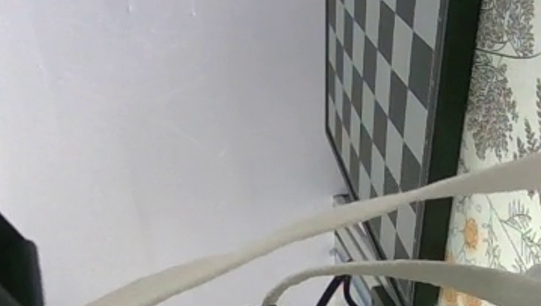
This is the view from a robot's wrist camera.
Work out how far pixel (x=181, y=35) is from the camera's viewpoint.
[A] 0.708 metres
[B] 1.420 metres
A
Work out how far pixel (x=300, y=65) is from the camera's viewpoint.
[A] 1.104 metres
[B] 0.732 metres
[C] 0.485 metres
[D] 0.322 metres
B
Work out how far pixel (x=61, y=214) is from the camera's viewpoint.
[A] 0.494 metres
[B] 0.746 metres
B
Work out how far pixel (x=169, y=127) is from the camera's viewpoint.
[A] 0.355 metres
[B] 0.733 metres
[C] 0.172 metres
B
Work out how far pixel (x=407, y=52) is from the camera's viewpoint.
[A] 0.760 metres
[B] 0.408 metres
B
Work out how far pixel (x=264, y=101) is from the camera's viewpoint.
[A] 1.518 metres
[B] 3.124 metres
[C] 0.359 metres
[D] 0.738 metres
D
